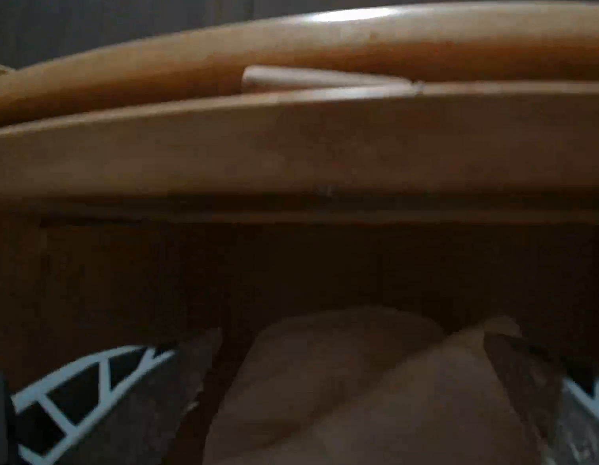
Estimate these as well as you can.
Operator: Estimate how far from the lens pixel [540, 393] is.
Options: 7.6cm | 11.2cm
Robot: 7.6cm
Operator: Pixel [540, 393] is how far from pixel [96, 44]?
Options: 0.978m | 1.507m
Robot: 1.507m
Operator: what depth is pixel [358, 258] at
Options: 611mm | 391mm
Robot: 391mm
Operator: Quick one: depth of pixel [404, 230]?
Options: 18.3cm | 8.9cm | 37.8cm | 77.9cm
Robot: 37.8cm
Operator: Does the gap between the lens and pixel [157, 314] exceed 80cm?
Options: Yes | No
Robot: No
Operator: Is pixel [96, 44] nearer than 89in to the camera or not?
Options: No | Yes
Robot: Yes
